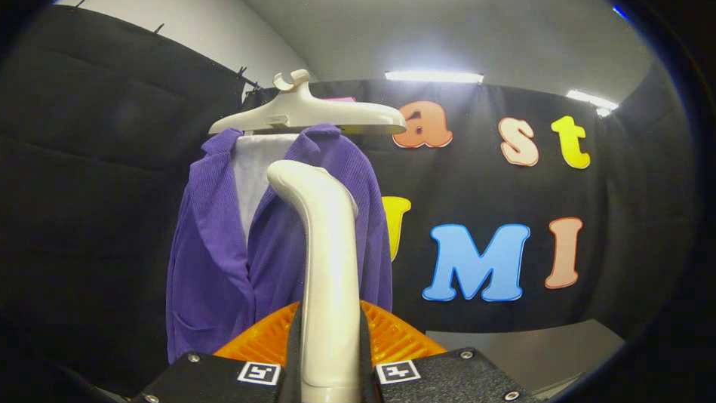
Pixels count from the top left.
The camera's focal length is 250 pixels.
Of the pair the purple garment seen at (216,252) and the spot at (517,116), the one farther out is the spot at (517,116).
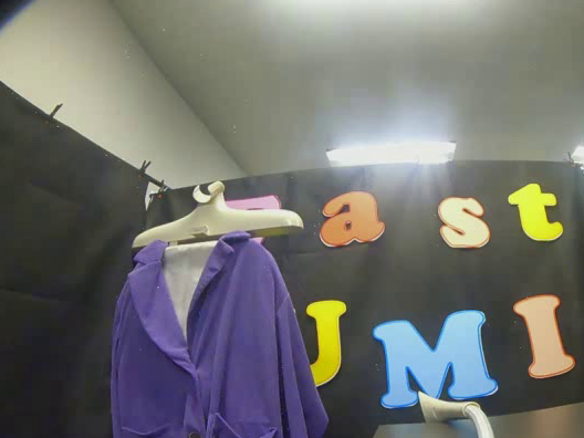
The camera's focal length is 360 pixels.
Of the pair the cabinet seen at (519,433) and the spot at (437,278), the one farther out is the spot at (437,278).
